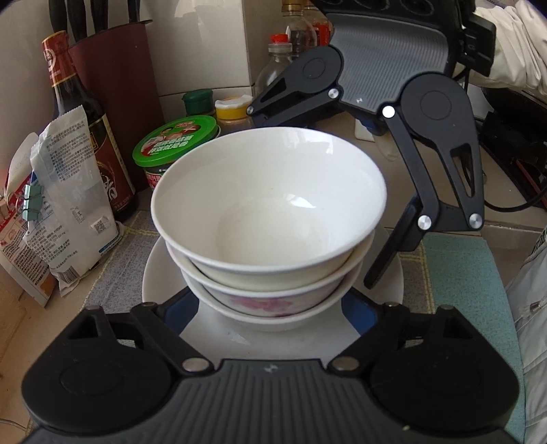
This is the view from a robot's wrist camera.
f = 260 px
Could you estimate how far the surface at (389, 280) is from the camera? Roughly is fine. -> 156mm.
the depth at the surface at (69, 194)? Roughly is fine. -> 189mm.
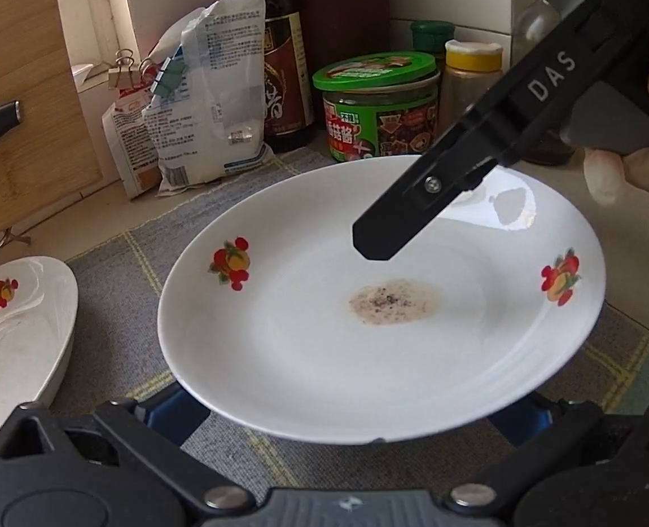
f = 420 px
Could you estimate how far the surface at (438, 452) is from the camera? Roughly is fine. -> 152mm.
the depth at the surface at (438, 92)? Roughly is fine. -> 333mm.
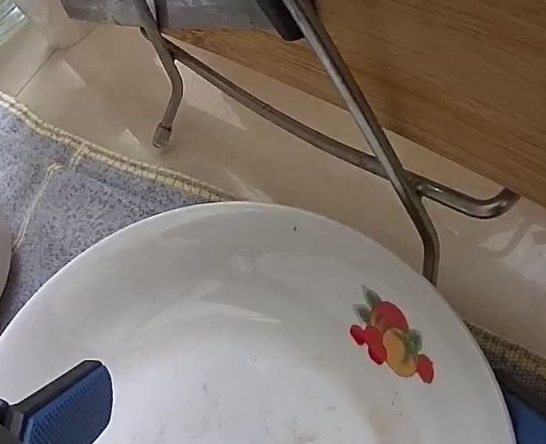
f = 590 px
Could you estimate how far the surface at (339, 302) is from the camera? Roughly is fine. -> 164mm.
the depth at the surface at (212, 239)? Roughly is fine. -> 181mm.
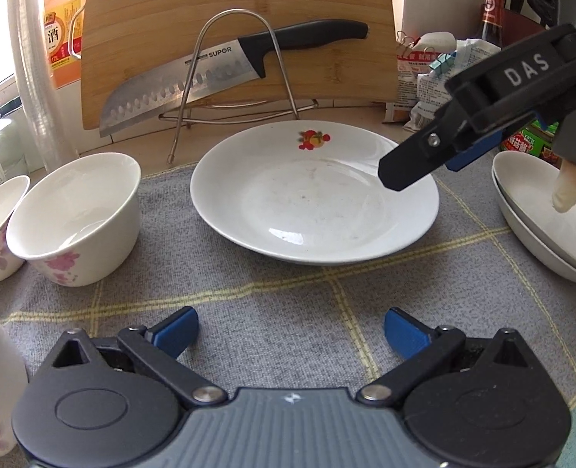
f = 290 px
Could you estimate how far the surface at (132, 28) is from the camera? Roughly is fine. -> 209mm.
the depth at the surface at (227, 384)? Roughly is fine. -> 125mm.
